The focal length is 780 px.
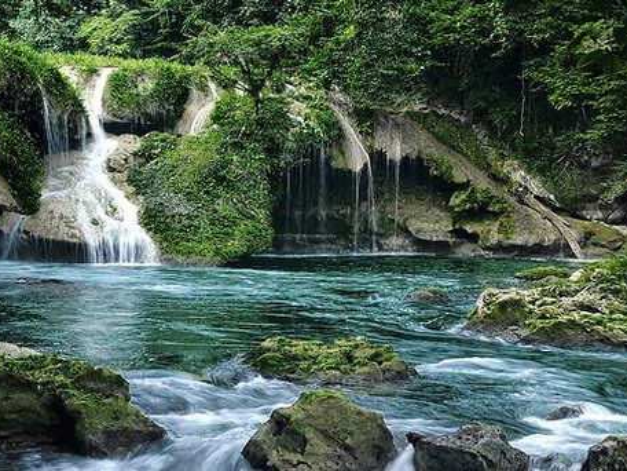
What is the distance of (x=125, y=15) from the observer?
3201 cm

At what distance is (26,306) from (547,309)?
8.21 meters

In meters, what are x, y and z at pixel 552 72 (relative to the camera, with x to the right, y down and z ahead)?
(7.41, -5.07, 24.69)

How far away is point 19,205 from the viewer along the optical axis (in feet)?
46.1

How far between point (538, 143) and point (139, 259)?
1478 cm

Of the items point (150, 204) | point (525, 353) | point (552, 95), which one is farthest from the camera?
point (552, 95)

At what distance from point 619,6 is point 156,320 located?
34.2 feet

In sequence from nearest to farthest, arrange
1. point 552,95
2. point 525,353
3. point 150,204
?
point 525,353, point 150,204, point 552,95

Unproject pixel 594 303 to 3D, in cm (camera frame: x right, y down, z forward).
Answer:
(422, 102, 1196)

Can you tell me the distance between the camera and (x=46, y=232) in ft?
61.8

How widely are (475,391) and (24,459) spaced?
4643mm

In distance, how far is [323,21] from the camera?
28.2 meters

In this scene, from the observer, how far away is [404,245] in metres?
26.3

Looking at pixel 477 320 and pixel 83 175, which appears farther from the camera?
pixel 83 175

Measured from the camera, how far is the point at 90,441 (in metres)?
6.03

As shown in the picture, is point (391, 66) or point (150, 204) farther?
point (391, 66)

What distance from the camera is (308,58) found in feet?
89.4

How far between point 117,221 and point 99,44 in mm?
15441

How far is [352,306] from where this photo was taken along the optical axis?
558 inches

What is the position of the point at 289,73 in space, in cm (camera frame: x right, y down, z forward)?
(-84, -562, 2712)

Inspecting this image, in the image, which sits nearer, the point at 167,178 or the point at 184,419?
the point at 184,419

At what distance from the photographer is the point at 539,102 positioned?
27.9 m

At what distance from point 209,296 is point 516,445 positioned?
28.6 feet
